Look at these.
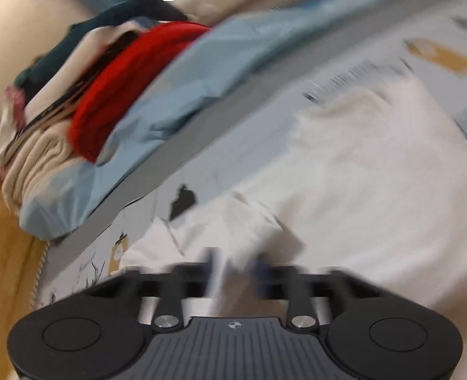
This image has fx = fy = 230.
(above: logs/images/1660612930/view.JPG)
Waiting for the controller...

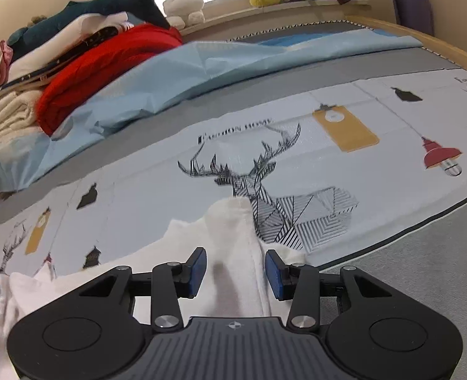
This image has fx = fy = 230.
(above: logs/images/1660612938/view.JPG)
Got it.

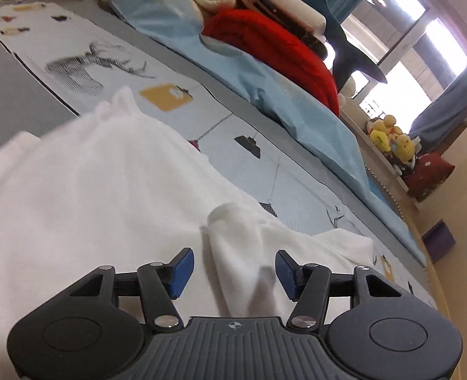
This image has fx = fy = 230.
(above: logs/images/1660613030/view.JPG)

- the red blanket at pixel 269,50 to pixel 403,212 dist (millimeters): 1245
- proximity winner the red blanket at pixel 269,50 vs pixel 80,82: pixel 80,82
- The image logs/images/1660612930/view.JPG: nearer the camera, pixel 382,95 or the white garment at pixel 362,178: white garment at pixel 362,178
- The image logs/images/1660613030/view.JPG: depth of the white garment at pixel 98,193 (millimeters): 146
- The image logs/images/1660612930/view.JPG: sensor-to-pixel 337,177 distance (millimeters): 203
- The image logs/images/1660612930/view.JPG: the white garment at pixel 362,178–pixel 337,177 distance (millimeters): 25
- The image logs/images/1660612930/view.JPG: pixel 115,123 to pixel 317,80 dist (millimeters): 555
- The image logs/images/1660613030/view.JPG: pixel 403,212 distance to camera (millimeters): 1180
